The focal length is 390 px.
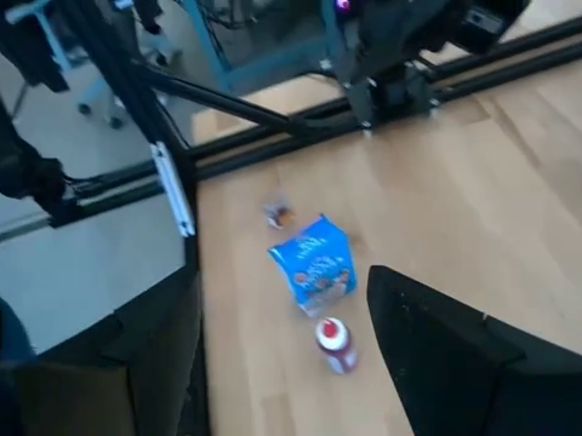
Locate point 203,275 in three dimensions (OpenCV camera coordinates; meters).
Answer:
(-0.130, 0.084, 0.570)

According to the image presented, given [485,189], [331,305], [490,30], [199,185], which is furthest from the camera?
[199,185]

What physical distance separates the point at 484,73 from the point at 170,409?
71.3 centimetres

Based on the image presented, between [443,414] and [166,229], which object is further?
[166,229]

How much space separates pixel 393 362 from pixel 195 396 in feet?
1.44

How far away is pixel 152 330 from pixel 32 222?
7.841 ft

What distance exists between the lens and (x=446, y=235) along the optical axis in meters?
0.52

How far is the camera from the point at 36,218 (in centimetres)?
201.9

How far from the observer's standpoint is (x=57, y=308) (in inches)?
65.00

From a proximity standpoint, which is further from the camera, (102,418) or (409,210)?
(409,210)

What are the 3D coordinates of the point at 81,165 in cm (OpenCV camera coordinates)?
(-122.6, -31.0, 218.6)

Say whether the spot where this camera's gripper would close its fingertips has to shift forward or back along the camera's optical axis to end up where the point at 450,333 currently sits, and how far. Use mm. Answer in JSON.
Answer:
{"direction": "back", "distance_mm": 38}

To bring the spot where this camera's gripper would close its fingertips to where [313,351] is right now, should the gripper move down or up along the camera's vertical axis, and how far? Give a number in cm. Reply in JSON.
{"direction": "down", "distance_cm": 14.2}

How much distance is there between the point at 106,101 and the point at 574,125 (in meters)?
2.58

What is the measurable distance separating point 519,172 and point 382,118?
0.21 metres

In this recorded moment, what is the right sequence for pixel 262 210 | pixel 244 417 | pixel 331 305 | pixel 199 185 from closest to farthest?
pixel 244 417
pixel 331 305
pixel 262 210
pixel 199 185

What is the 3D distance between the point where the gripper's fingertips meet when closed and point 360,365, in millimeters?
383

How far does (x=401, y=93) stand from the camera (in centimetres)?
62.6

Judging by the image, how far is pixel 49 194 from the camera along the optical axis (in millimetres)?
641

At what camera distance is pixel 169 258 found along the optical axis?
65.48 inches

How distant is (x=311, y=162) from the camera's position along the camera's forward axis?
2.119 ft

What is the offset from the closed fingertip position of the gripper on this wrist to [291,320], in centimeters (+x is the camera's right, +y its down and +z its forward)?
(0.0, 11.2, 39.2)

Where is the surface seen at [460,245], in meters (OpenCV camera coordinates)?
(0.208, 0.034, 0.510)

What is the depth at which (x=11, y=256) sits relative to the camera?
190.2 centimetres

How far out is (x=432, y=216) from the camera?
542mm

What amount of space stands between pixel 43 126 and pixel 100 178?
7.640ft

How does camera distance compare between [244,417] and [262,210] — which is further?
[262,210]
